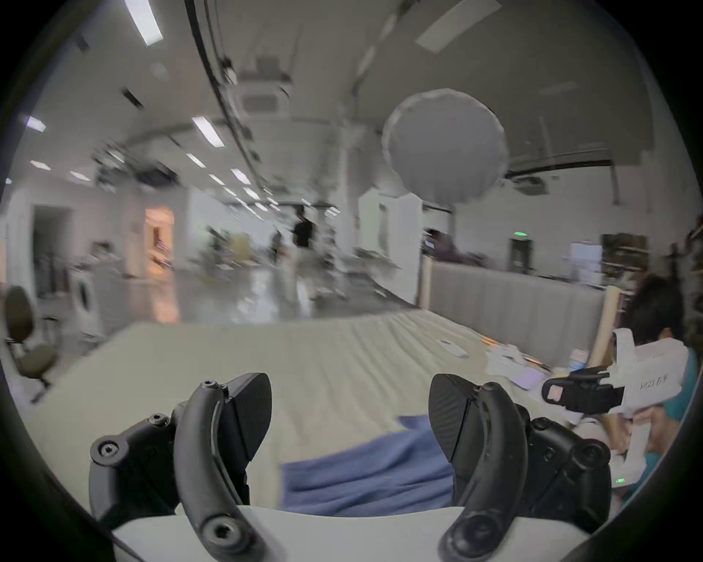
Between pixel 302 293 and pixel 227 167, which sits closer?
pixel 302 293

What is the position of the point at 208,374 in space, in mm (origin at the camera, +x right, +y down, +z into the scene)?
(-501, 323, 573)

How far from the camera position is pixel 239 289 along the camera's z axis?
4138 mm

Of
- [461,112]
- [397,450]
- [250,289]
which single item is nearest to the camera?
[397,450]

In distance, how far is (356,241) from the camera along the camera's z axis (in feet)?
20.986

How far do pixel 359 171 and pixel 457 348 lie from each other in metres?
6.588

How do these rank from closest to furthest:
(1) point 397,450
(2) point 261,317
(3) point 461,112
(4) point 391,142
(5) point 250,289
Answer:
(1) point 397,450 → (3) point 461,112 → (4) point 391,142 → (2) point 261,317 → (5) point 250,289

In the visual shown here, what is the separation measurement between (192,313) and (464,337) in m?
3.325

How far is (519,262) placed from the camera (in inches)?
246.54

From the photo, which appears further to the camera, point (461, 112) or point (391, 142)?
point (391, 142)

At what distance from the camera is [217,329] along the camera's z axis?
3.141 feet

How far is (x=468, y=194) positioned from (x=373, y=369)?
132.3cm

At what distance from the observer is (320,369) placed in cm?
69.9

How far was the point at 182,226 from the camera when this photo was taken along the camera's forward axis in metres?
5.318

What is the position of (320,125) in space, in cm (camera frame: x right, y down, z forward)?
(-104.3, -521.4, 562.6)

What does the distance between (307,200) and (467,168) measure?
751.5 centimetres

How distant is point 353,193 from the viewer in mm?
6228

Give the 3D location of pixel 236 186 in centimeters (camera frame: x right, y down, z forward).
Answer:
(-425.1, -351.8, 640.8)

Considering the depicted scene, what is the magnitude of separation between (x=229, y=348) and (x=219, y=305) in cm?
276.6

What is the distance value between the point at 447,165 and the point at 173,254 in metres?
7.887

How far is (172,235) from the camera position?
5232 mm

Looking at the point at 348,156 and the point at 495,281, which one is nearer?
the point at 495,281

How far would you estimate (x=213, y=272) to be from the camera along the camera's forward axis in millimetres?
5760
